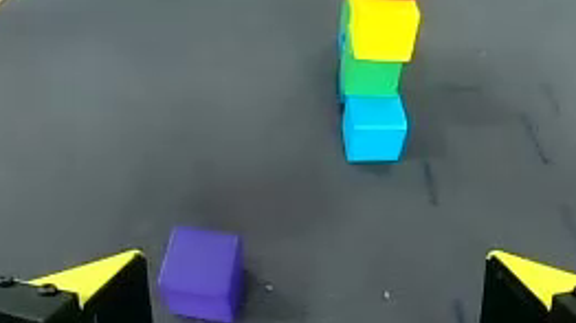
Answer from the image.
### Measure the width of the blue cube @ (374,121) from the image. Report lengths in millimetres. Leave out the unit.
34

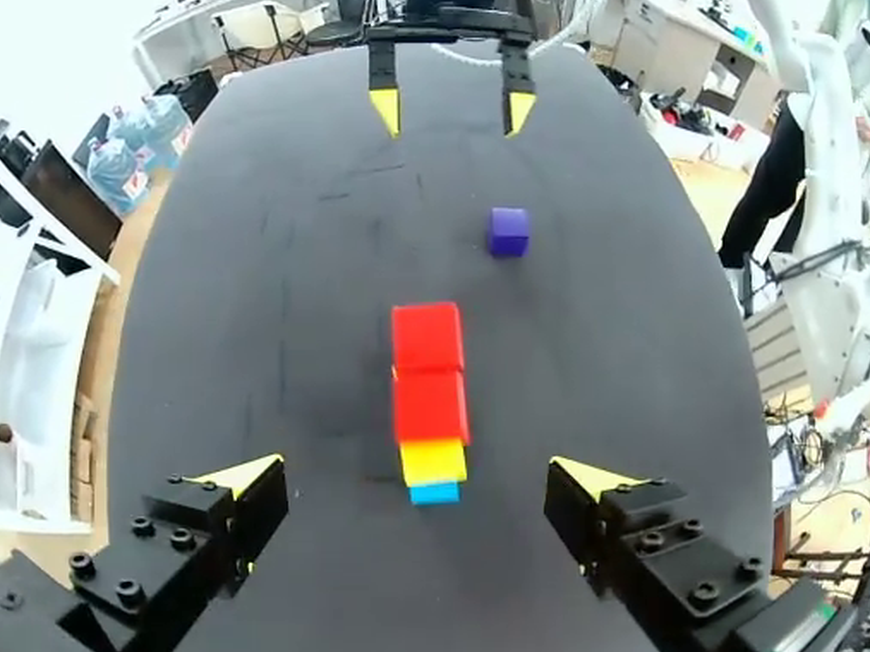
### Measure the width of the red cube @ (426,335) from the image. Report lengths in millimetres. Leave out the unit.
30

